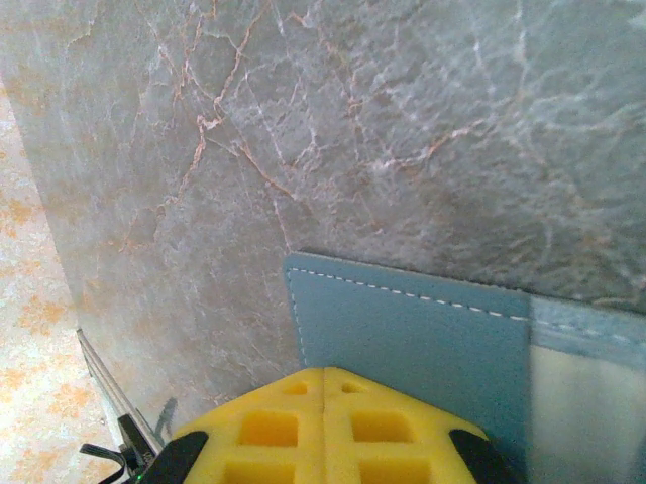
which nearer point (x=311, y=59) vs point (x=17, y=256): point (x=311, y=59)
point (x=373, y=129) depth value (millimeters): 68
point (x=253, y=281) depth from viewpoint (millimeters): 117
